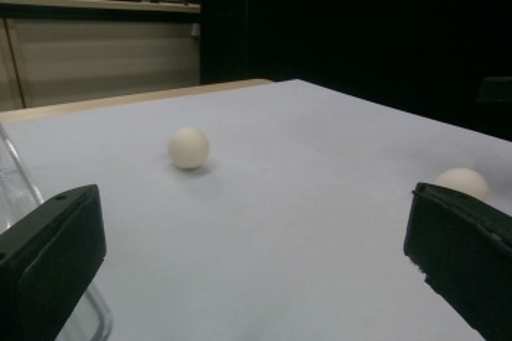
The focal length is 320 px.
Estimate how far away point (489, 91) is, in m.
0.318
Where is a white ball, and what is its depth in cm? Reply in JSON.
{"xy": [189, 144], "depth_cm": 29.4}
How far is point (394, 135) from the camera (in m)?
0.453
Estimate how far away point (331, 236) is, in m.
0.246
